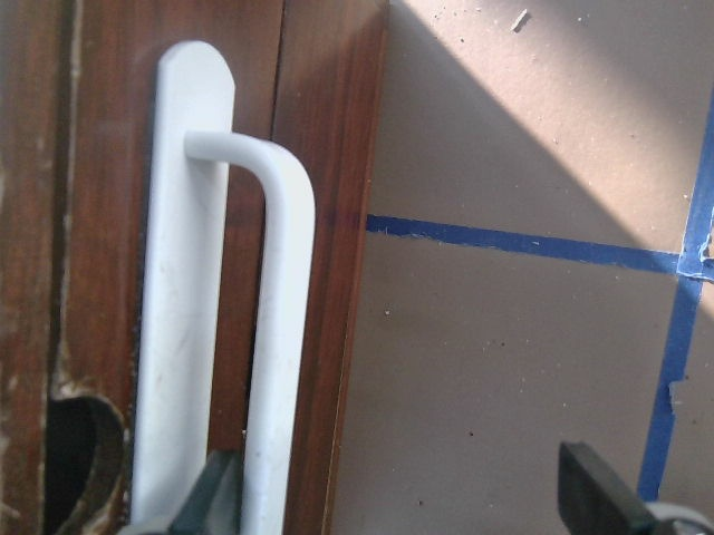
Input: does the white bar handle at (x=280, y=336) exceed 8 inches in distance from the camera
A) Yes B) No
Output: B
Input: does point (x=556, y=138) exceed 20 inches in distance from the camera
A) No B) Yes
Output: A
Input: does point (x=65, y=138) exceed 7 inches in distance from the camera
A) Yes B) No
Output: B
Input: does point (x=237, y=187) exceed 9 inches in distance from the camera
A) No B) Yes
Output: A
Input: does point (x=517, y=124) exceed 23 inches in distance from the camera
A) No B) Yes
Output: A
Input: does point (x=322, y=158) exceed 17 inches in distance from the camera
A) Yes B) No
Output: B
